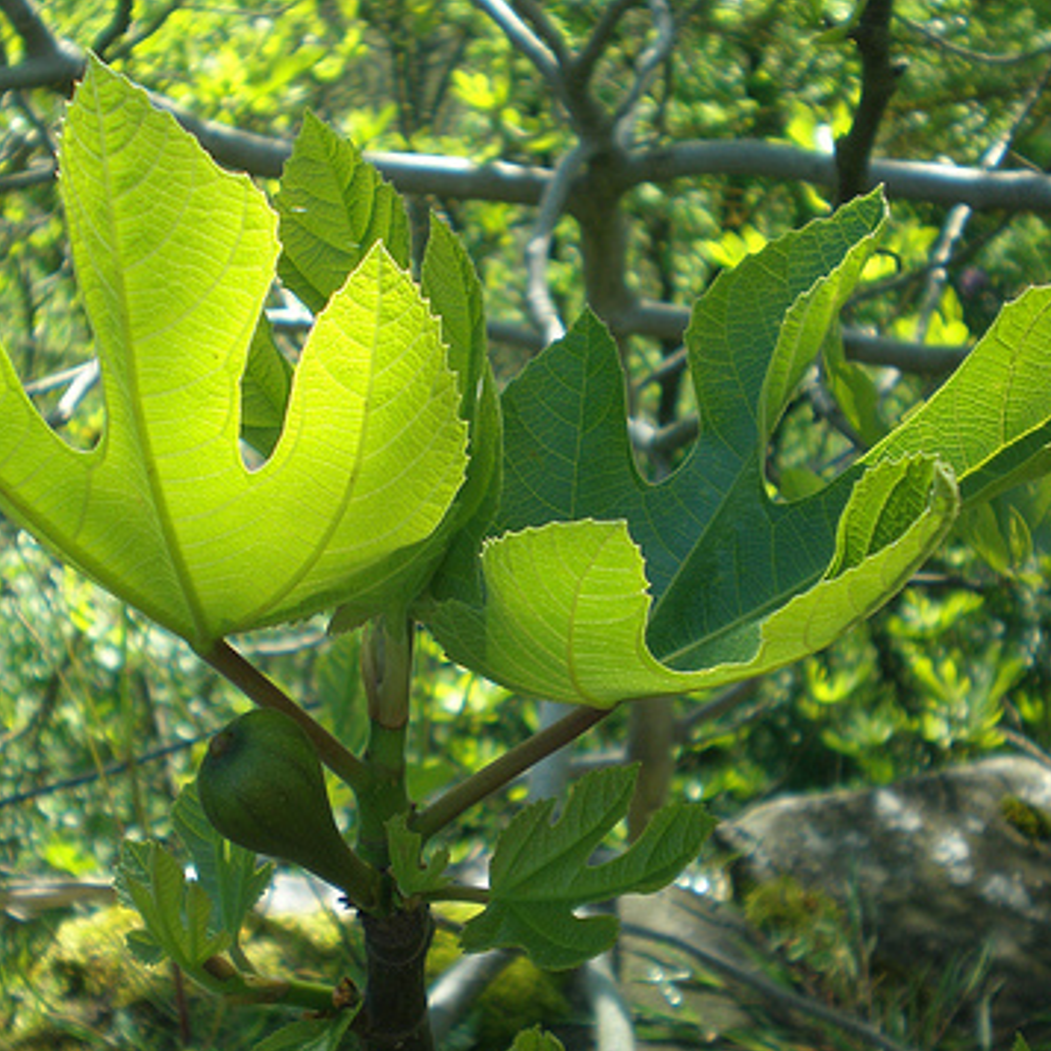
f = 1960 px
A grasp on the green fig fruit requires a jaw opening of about 2.0 cm.
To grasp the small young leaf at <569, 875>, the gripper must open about 2.8 cm.
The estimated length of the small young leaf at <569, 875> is 4.7 cm.
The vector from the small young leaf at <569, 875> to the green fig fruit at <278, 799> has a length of 5.6 cm.
